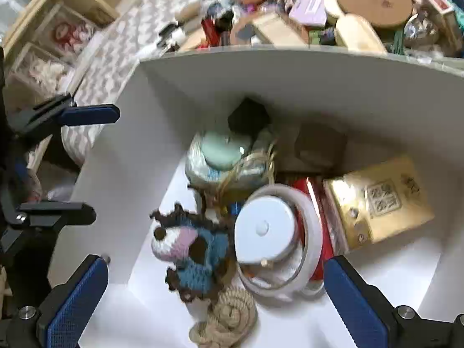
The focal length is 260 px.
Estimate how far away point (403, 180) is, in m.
0.142
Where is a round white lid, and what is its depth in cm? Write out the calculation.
Position in the image: (266, 234)
Opposite edges: (261, 196), (267, 260)
Apparent size = sqrt((267 - 261)^2 + (260 - 196)^2) = 64 px
Actual size: about 5.0 cm
Depth = focal length * actual size / apparent size = 260 * 5.0 / 64 = 20.3 cm
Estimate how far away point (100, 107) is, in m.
0.199
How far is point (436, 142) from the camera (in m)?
0.119
